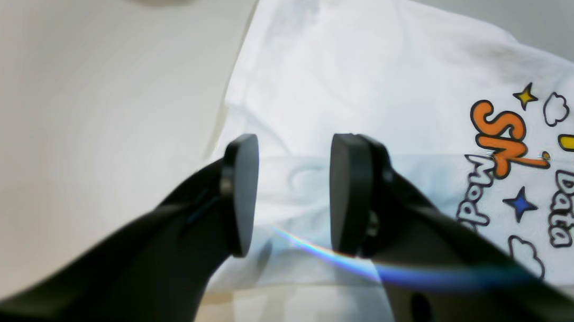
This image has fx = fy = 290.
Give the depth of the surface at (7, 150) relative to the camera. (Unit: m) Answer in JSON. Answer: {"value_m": 0.208}
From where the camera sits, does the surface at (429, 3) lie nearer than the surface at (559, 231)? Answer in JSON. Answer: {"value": false}
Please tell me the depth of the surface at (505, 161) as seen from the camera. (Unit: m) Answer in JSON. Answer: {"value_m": 0.254}
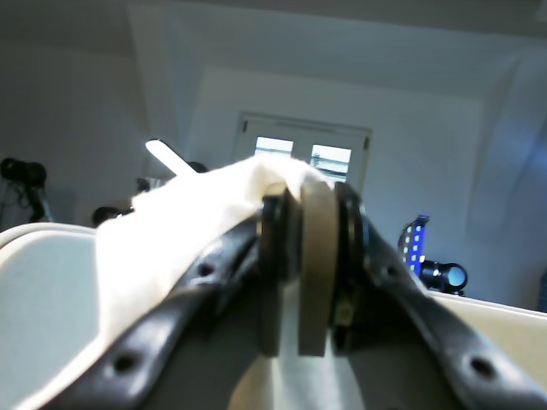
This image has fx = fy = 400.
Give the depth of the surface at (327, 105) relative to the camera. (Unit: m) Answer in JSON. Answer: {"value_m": 2.596}
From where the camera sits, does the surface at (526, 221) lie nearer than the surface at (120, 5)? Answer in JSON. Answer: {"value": true}
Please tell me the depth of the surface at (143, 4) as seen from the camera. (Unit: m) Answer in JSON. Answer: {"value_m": 2.801}
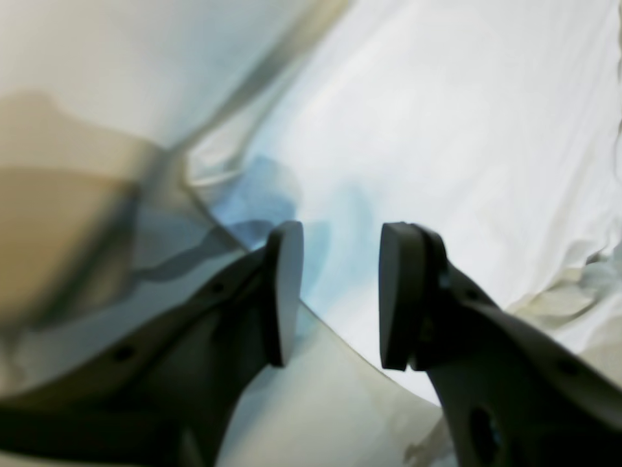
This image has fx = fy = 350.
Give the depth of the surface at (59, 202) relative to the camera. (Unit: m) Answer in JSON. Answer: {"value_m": 0.114}
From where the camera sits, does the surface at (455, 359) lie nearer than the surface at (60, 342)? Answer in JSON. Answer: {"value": true}
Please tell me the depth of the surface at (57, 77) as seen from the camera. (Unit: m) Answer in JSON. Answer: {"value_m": 0.101}
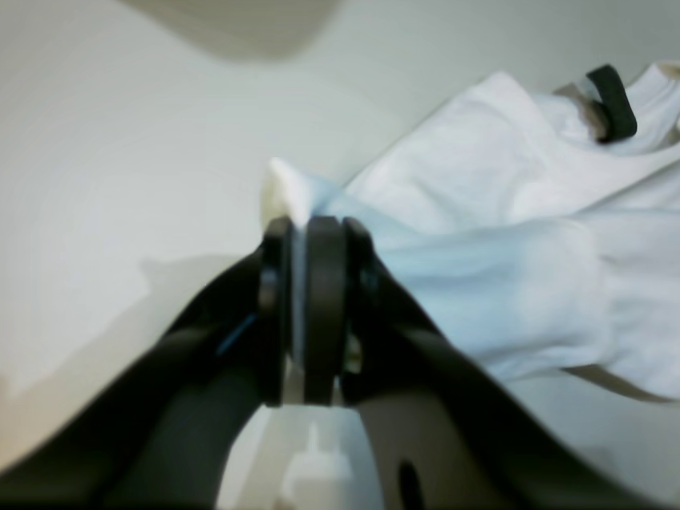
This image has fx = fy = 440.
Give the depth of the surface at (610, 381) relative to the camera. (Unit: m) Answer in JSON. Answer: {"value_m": 0.240}
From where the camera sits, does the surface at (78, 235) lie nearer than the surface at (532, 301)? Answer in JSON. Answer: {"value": true}
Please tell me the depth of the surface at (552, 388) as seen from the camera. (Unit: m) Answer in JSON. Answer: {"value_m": 0.229}
